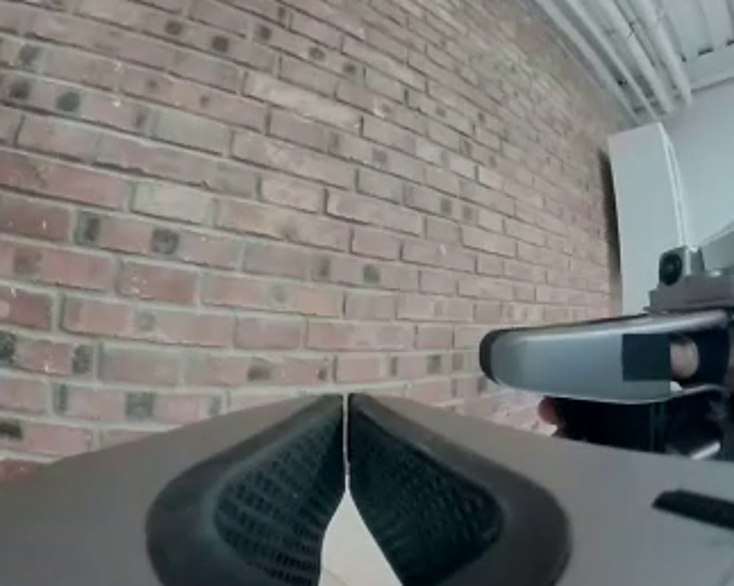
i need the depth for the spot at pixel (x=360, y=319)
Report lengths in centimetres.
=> Looks like 66.2 cm.
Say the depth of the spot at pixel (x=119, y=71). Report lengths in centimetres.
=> That's 38.6 cm.
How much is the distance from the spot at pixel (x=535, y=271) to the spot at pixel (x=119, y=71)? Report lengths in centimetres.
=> Estimated: 117.7 cm.
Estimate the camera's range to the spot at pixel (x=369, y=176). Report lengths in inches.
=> Somewhere near 26.4 in.
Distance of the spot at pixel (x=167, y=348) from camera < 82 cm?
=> yep
